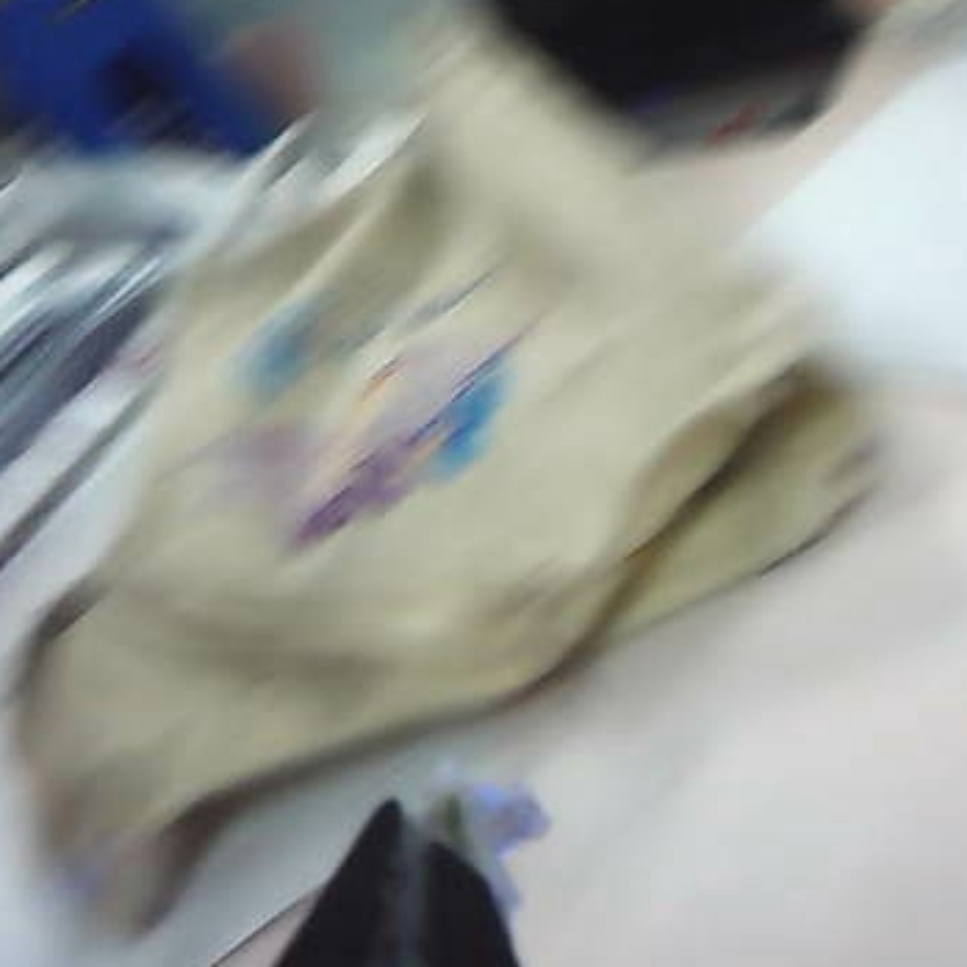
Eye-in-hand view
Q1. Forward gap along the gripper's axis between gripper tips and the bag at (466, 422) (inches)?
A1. 12.5 in

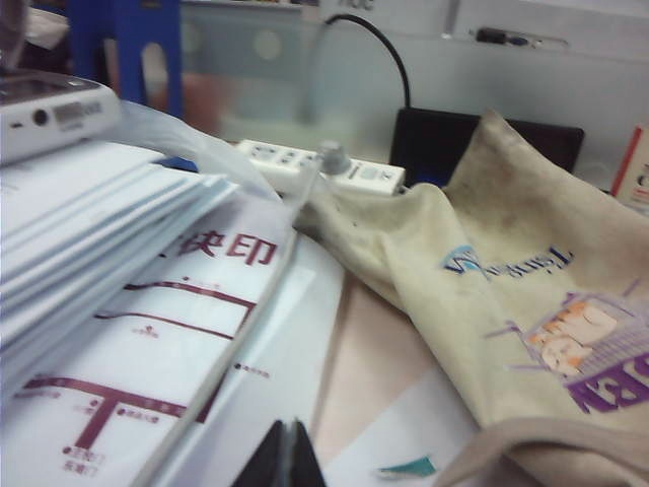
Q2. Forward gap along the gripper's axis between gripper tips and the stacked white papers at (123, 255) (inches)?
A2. 7.5 in

